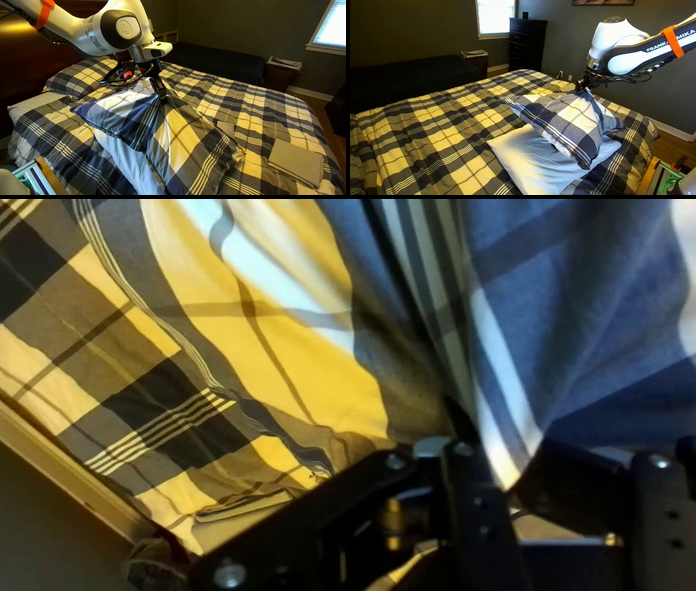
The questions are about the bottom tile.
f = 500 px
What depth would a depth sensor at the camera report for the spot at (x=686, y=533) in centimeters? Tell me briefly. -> Estimated at 8.2 centimetres.
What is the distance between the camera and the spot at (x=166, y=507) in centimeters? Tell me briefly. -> About 85.2 centimetres.
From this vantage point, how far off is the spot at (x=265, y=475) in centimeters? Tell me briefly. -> Approximately 76.0 centimetres.
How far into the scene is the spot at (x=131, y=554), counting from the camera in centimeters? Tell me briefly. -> Roughly 184.2 centimetres.
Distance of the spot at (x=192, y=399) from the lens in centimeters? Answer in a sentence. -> It's about 70.5 centimetres away.
